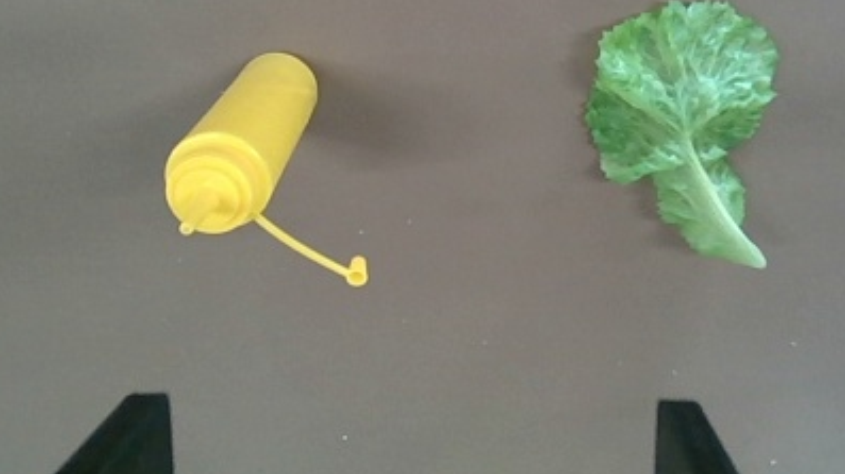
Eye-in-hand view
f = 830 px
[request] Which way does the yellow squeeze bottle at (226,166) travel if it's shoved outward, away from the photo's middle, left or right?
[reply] left
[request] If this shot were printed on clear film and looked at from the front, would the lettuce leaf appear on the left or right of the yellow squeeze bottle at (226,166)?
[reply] right
